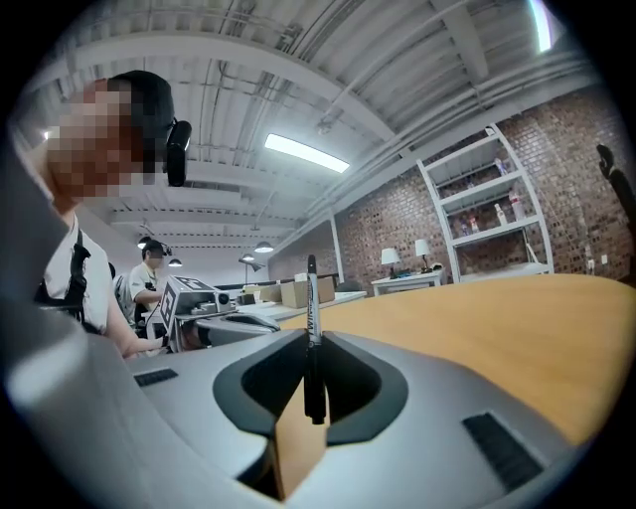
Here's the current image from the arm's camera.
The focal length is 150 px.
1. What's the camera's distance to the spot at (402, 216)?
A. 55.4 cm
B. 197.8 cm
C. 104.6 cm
B. 197.8 cm
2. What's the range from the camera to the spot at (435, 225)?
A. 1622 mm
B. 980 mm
A. 1622 mm
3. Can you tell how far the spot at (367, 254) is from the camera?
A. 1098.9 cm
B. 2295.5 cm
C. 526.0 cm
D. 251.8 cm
D. 251.8 cm
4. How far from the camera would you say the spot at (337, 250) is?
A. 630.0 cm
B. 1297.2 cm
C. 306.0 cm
C. 306.0 cm
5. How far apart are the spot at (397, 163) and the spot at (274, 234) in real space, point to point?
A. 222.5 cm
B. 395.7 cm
B. 395.7 cm
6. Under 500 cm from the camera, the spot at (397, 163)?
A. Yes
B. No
A. Yes
